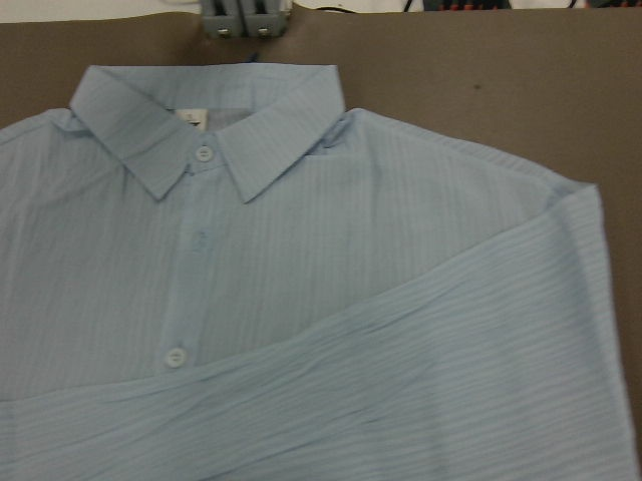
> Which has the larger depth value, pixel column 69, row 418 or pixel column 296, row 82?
pixel column 296, row 82
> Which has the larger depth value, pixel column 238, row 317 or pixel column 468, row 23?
pixel column 468, row 23
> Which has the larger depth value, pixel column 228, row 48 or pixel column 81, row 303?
pixel column 228, row 48
